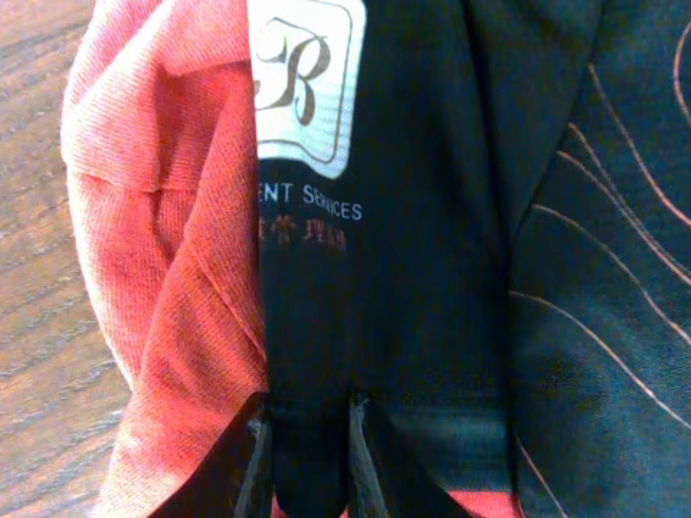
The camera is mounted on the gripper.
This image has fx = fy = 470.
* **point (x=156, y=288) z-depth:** 9.1 cm
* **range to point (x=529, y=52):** 8.7 cm
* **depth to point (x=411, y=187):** 9.1 cm
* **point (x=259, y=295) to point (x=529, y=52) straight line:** 6.7 cm
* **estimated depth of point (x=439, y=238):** 9.2 cm
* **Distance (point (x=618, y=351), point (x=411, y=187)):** 4.9 cm
